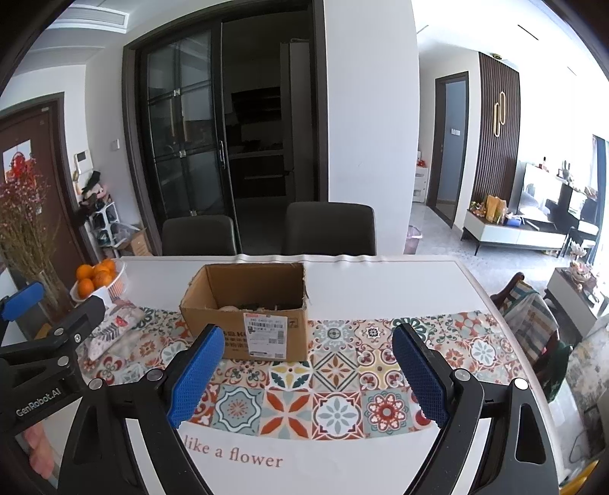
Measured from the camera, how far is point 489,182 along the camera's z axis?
2016 millimetres

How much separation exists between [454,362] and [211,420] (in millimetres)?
518

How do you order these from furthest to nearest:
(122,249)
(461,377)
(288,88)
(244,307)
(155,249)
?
1. (155,249)
2. (122,249)
3. (288,88)
4. (244,307)
5. (461,377)

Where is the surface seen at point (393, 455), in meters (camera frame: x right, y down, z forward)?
(0.144, 0.324, 0.273)

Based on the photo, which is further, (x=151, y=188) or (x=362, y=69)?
(x=151, y=188)

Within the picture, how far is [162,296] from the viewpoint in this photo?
635 millimetres

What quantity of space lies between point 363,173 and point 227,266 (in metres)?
1.229

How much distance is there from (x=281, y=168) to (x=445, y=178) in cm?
261.5

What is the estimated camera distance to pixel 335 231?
3.080 feet

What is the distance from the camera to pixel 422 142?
119.37 inches

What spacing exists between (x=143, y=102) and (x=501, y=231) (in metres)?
3.632

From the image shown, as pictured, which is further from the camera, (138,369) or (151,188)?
(151,188)

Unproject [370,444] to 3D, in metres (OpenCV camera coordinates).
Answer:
(0.105, 0.308, 0.297)

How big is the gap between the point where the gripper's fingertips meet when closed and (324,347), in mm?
390

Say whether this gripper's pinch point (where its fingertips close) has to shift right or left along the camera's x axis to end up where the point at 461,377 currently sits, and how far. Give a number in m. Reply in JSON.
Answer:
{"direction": "right", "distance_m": 0.056}

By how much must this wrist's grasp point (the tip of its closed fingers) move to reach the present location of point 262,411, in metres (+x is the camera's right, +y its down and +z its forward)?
(-0.083, 0.235, 0.233)

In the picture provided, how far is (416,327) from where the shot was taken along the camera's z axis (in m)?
0.515

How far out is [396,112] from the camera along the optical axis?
1.184m

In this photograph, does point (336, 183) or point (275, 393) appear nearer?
point (275, 393)

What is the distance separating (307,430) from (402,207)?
1553mm

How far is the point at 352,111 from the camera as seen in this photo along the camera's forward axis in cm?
120.7

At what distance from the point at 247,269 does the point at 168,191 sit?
5.406ft

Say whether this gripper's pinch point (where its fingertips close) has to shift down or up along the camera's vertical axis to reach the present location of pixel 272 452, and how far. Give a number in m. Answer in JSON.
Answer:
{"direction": "down", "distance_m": 0.281}

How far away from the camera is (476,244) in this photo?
7.544ft

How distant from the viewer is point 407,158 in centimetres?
135.5

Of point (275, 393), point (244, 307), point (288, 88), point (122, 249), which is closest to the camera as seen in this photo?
point (275, 393)

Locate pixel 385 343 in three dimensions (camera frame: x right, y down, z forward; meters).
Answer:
(0.173, 0.182, 0.485)
